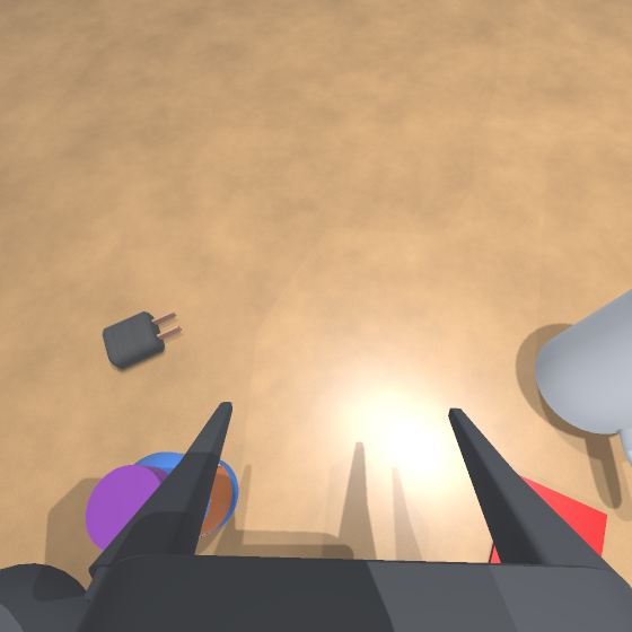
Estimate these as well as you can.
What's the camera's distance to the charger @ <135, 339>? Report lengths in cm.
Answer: About 24.3 cm.
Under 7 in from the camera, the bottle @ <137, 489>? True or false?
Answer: true
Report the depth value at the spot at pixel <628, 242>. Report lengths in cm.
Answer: Somewhere near 27.7 cm.
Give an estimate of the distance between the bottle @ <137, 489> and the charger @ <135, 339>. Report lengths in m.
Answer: I'd say 0.126 m.
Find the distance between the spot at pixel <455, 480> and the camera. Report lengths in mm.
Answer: It's 217 mm away.
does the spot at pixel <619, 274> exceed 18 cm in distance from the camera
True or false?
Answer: true
